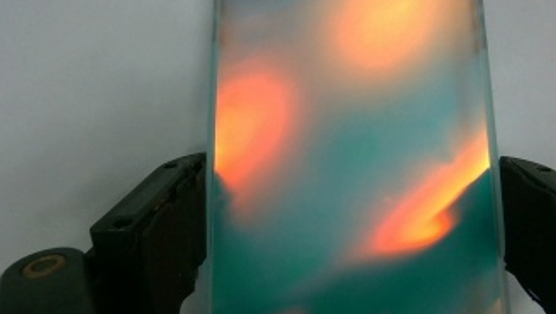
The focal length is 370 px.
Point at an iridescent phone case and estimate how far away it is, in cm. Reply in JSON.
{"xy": [355, 197], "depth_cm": 9.0}
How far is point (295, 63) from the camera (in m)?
0.095
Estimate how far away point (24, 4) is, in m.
0.111
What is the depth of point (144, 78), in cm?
10.7
